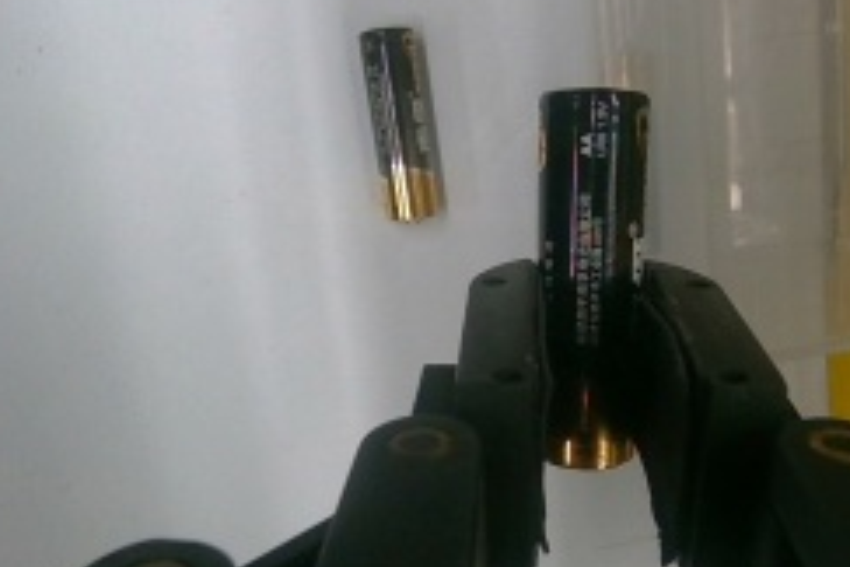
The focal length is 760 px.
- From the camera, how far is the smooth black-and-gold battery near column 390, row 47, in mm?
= 191
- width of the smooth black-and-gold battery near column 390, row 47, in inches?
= 0.6
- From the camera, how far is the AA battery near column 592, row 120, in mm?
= 104
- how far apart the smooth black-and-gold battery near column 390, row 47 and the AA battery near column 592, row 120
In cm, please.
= 10.5
